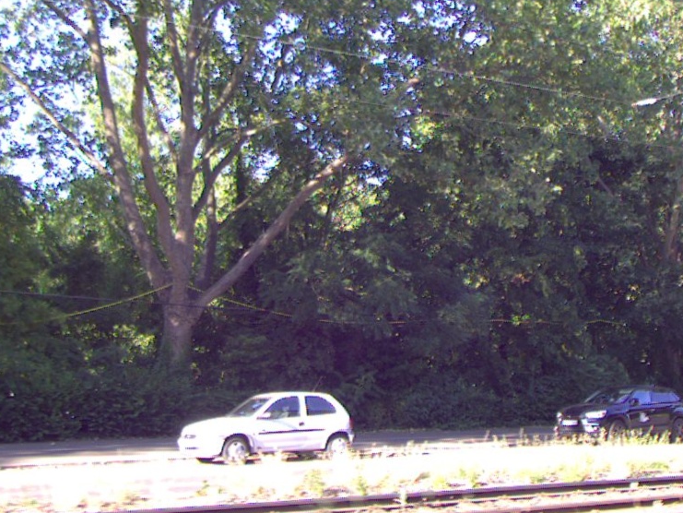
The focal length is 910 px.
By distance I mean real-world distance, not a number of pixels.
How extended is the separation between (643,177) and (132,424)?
22.5 meters

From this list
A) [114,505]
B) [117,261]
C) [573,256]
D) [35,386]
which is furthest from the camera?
[573,256]

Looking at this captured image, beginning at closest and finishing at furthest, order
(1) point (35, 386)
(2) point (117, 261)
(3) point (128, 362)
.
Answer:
(1) point (35, 386) → (3) point (128, 362) → (2) point (117, 261)

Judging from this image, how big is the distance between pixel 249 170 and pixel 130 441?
44.1 feet

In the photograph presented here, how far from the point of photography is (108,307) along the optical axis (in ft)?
79.3

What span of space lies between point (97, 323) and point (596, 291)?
19345 millimetres

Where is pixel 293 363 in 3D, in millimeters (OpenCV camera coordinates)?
(-1382, 2945, 25810)

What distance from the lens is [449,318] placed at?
85.6ft

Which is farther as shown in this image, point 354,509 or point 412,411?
point 412,411

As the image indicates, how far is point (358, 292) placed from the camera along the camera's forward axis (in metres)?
25.2

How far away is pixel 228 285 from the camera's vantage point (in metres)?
29.5

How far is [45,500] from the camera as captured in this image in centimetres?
930

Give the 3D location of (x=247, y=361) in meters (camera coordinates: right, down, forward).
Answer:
(-2.67, 2.87, 25.52)

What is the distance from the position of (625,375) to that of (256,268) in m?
17.4

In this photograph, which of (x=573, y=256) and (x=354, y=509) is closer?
(x=354, y=509)

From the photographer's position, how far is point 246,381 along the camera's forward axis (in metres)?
24.7

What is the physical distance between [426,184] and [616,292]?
10783 millimetres

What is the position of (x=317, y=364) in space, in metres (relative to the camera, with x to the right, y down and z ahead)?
(-0.76, 3.31, 28.59)

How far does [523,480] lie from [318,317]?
50.9ft

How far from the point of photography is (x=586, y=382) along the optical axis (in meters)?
31.9

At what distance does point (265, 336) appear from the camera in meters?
26.1

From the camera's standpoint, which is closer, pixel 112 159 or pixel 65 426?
pixel 65 426

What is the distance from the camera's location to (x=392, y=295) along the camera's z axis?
24.8 metres
